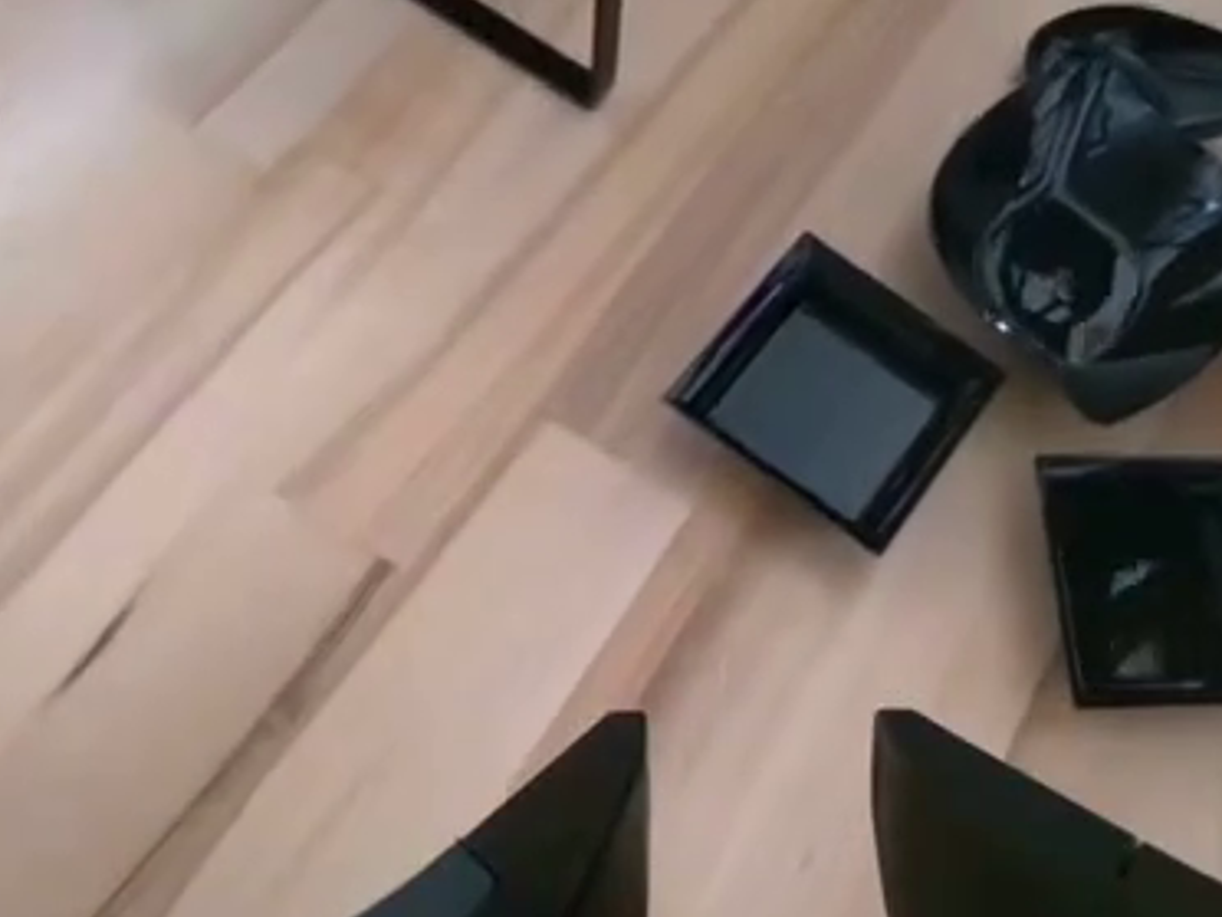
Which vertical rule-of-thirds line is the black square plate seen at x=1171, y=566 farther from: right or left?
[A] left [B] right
A

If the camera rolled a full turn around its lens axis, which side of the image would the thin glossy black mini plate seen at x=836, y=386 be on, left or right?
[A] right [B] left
A

